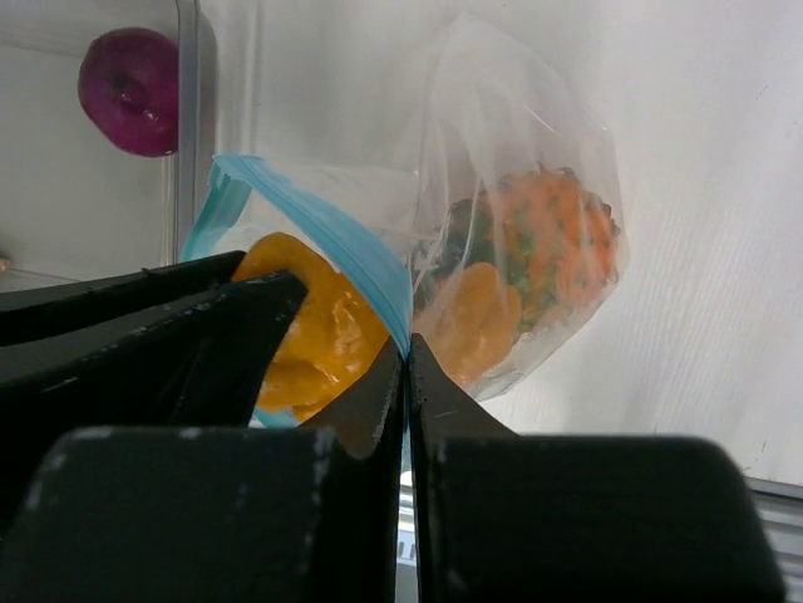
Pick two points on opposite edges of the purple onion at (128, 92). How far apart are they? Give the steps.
Actual size ≈ 7.6 cm
Endpoints: (128, 28), (128, 152)
Size in pixels = 152 - 28 = 124 px
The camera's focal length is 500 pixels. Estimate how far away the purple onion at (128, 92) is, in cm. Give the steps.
Depth = focal length × actual size / size in pixels = 500 × 7.6 / 124 = 30.6 cm
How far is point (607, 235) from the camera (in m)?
0.363
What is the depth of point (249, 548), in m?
0.031
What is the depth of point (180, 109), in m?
0.299
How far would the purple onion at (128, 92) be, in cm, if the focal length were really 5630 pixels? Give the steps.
Depth = focal length × actual size / size in pixels = 5630 × 7.6 / 124 = 345.1 cm
